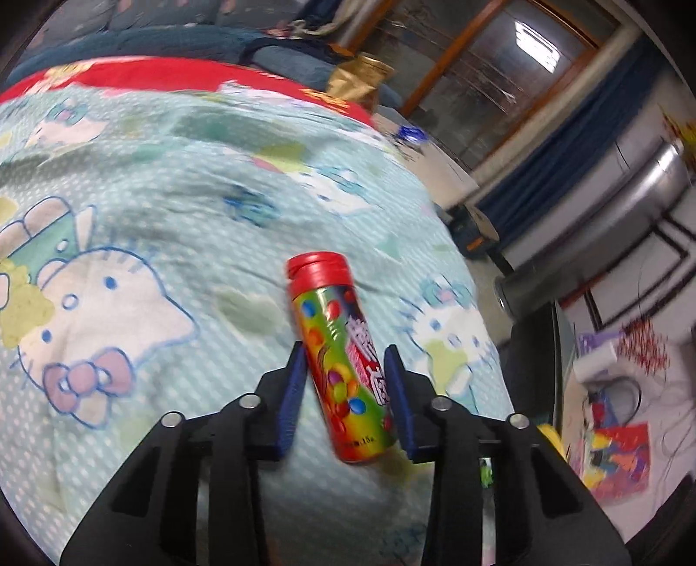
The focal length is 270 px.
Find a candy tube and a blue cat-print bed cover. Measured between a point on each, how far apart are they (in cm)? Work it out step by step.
Candy tube: pixel (344, 366), depth ≈ 10.4 cm
Blue cat-print bed cover: pixel (131, 227), depth ≈ 8.8 cm
Gap in the image plane ≈ 11.1 cm
Depth gap = 10.4 - 8.8 = 1.6 cm
Total distance = √(gap in the image plane² + depth gap²) = √(11.1² + 1.6²) = 11.2 cm
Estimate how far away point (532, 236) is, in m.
1.616
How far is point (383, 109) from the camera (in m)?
1.187
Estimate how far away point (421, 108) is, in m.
1.858
